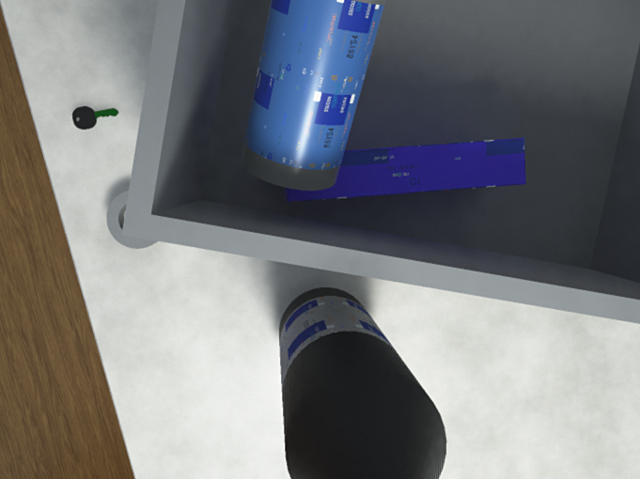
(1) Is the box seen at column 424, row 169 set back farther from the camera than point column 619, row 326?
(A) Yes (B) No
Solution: B
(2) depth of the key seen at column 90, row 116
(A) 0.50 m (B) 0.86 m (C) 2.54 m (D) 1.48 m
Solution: A
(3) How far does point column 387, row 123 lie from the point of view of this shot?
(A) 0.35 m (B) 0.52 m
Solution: B
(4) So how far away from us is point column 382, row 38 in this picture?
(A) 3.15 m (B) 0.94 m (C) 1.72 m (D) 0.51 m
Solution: D
